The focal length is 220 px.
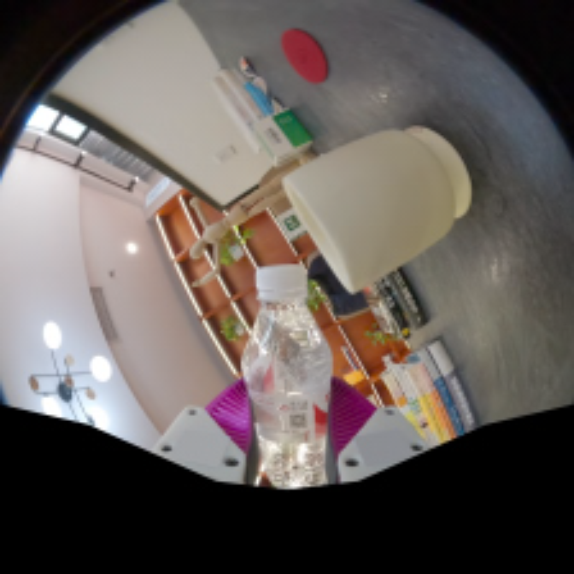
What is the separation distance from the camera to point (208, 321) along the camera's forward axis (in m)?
2.536

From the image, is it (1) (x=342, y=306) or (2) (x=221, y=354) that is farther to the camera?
(2) (x=221, y=354)

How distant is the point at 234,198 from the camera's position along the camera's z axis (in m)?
1.353

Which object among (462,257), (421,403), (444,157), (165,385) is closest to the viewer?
(444,157)

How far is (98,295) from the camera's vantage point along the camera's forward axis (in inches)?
53.50

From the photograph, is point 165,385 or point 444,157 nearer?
point 444,157

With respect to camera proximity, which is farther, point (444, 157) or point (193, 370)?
point (193, 370)

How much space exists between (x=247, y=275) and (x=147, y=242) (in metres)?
1.387

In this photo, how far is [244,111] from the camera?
372 mm

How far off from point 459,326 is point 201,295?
278.0cm

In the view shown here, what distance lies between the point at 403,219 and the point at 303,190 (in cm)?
5.5

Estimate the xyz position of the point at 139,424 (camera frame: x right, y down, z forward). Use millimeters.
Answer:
(-1034, 961, 1054)

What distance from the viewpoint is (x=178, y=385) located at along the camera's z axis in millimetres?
1750

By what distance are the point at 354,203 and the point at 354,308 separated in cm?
98.2

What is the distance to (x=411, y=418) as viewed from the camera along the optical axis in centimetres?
33.6

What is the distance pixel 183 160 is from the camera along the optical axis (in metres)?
0.774

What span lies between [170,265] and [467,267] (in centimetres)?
293.0

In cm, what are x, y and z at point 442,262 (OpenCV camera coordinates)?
(16.7, -2.5, 20.0)

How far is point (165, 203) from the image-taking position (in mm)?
2449

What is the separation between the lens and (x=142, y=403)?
1.257m

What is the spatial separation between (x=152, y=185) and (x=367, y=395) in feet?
12.722

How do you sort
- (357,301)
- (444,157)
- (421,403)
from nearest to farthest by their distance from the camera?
(444,157) < (421,403) < (357,301)

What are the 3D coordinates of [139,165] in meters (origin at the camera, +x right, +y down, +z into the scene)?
(-1.918, -1.564, 2.081)
